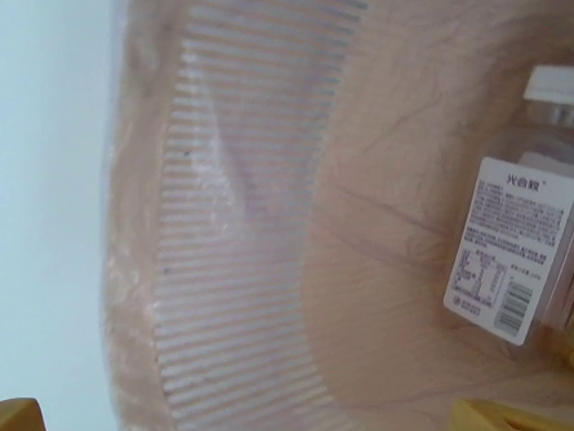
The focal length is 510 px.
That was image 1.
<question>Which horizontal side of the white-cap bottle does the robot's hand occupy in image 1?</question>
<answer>left</answer>
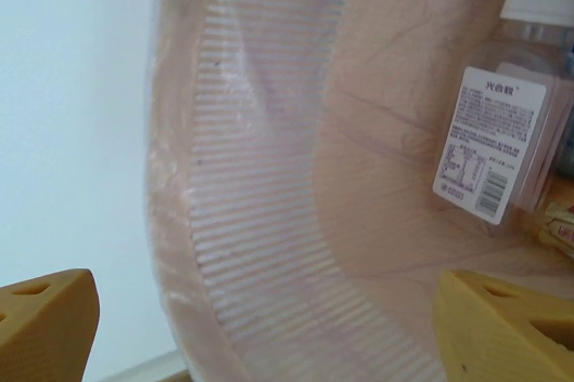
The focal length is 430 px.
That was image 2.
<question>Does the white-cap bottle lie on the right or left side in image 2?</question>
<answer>right</answer>
